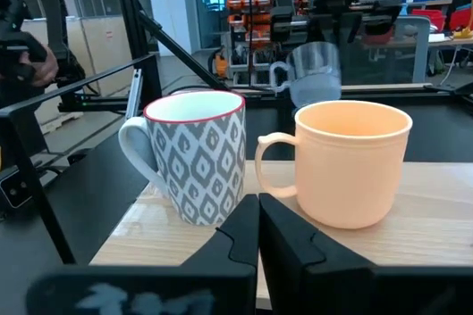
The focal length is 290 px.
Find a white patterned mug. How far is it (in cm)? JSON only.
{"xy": [192, 122], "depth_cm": 20.5}
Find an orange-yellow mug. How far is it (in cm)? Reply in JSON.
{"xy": [349, 141], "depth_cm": 19.5}
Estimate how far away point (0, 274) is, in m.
0.282
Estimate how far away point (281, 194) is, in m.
0.259
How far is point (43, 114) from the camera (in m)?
2.923
